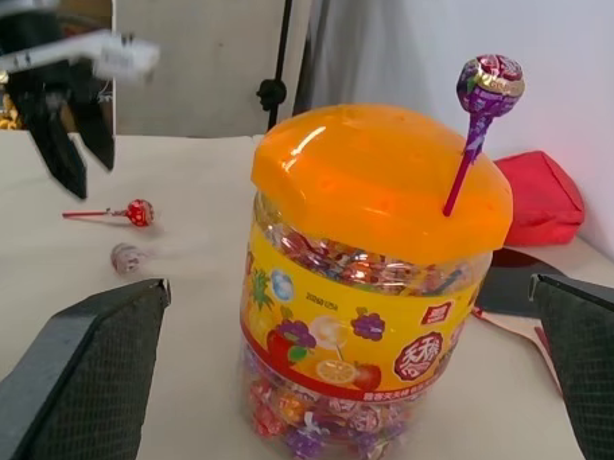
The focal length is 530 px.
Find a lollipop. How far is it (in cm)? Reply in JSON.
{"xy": [490, 85], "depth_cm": 21.4}
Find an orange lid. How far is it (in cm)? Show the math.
Position in the image: (358, 175)
Opposite edges: (258, 146), (511, 213)
Apparent size = sqrt((511 - 258)^2 + (213 - 146)^2) = 262 px
Actual size: about 13.8 cm
Depth = focal length * actual size / apparent size = 530 * 13.8 / 262 = 27.9 cm
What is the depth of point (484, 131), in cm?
23.0
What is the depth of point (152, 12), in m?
1.144
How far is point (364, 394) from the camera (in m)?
0.304
